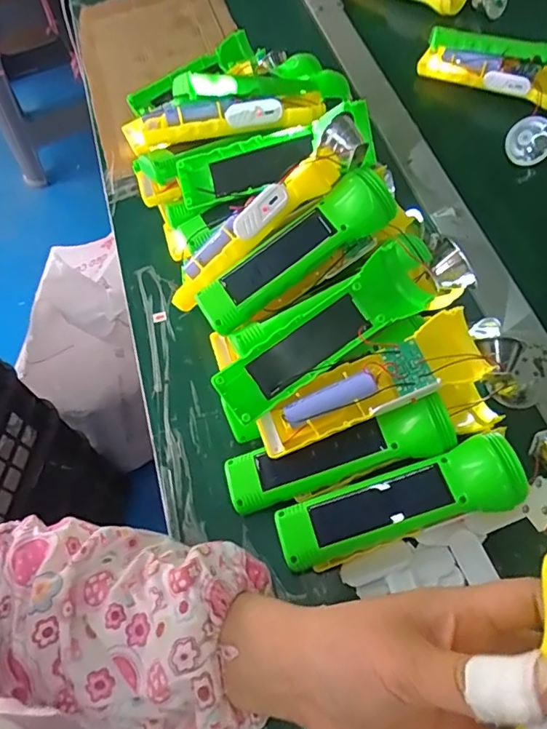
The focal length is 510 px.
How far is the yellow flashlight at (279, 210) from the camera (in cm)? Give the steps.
Opposite edges: (173, 304), (358, 129)
True size ≈ 19.4 cm
Apparent size = sqrt((358 - 173)^2 + (304 - 129)^2) = 255 px
Depth = focal length * true size / apparent size = 510 * 19.4 / 255 = 38.8 cm
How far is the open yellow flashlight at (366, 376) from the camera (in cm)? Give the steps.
Opposite edges: (271, 458), (479, 349)
True size ≈ 16.1 cm
Apparent size = sqrt((479 - 271)^2 + (458 - 349)^2) = 235 px
Depth = focal length * true size / apparent size = 510 * 16.1 / 235 = 34.9 cm
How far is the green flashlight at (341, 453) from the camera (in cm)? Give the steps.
Opposite edges: (229, 490), (450, 419)
True size ≈ 16.4 cm
Apparent size = sqrt((450 - 229)^2 + (490 - 419)^2) = 232 px
Depth = focal length * true size / apparent size = 510 * 16.4 / 232 = 36.1 cm
